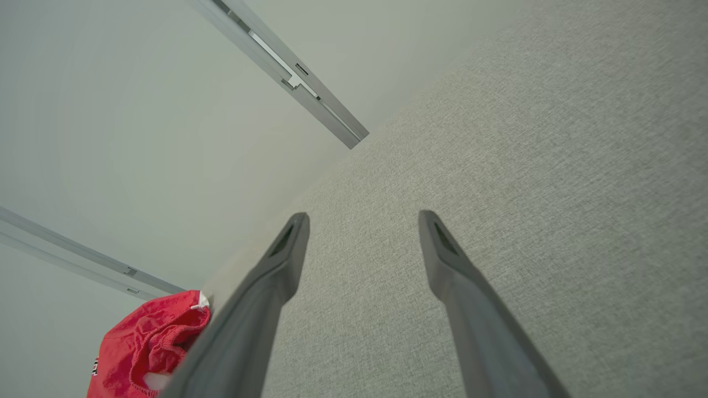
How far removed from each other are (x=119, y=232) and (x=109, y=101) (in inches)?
19.38

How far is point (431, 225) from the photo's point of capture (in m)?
0.098

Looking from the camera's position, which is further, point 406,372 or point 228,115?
point 228,115

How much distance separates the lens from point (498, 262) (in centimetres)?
17.1

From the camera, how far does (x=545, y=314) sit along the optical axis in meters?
0.141

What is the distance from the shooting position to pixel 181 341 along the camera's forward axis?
0.416 meters

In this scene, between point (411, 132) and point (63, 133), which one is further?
point (63, 133)

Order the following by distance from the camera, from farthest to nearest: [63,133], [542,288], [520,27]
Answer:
[63,133]
[520,27]
[542,288]

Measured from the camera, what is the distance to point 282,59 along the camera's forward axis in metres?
0.638

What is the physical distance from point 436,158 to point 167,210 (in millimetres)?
937

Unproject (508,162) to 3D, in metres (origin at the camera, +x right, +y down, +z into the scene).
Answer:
(0.118, -0.028, 0.206)

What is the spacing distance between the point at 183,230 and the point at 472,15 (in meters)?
1.063

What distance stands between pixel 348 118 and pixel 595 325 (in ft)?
2.227

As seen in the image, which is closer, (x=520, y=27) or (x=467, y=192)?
(x=467, y=192)

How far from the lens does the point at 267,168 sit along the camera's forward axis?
0.813 m

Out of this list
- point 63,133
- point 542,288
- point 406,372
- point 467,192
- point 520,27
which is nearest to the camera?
point 542,288

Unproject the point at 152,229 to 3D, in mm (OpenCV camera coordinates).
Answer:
(-701, 108, 938)

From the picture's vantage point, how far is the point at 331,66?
652mm

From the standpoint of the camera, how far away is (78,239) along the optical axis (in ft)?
3.102

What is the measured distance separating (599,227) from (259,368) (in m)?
0.176

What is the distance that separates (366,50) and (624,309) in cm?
65.5

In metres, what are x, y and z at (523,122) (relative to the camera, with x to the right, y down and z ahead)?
(0.137, -0.061, 0.218)

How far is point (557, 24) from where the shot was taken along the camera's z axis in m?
0.262
